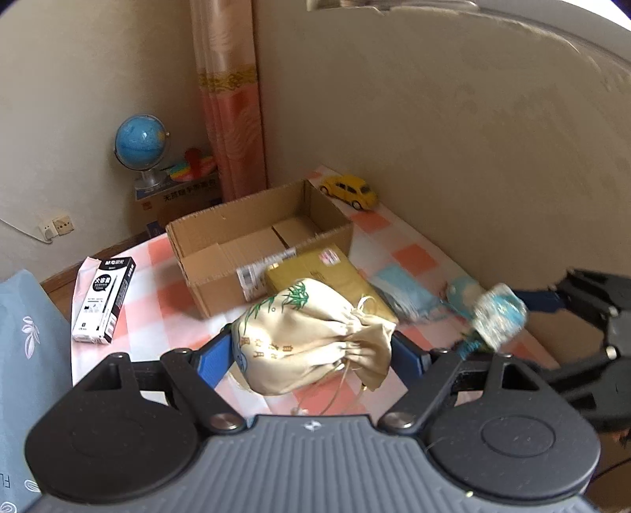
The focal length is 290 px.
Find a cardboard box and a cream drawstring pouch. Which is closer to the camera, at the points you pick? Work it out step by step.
Cardboard box: at (224, 246), depth ≈ 44.0 cm
Cream drawstring pouch: at (303, 334), depth ≈ 13.3 cm
Depths: 13.3 < 44.0
Closer to the camera: cream drawstring pouch
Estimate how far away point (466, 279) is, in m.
0.34
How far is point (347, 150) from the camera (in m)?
0.57
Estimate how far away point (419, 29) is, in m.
0.29
